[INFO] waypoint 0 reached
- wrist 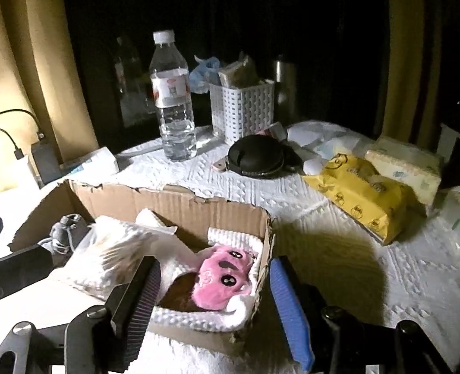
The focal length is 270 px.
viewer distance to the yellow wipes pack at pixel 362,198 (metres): 0.29
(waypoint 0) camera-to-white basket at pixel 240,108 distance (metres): 0.45
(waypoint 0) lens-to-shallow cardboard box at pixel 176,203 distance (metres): 0.27
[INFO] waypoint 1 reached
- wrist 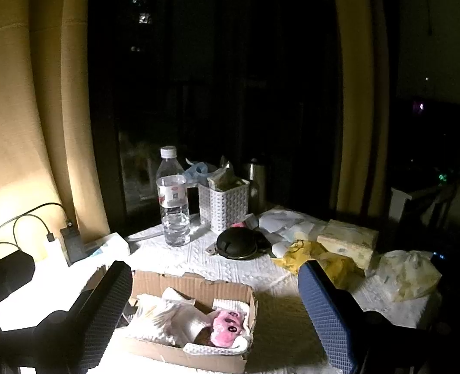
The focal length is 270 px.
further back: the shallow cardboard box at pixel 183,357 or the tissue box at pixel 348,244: tissue box
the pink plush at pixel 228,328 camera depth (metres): 0.33
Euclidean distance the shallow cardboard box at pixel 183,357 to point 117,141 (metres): 0.48
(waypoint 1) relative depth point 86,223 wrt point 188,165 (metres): -0.18
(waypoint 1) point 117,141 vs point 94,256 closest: point 94,256
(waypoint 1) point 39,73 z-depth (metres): 0.33
